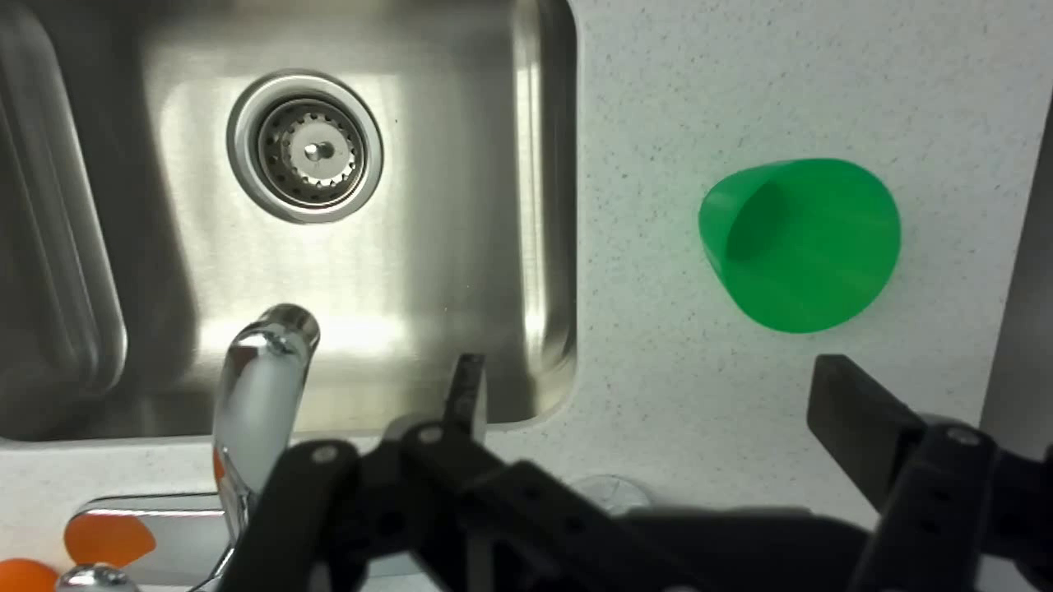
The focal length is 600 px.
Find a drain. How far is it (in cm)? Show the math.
Location: (305, 149)
Edges: (229, 147), (381, 147)
Span in the image = 381 - 229 = 152 px
Actual span ≈ 11.8 cm
Depth = focal length × actual span / span in the image = 600 × 11.8 / 152 = 46.6 cm
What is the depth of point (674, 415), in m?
0.372
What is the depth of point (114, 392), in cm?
48.3
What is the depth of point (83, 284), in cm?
47.0
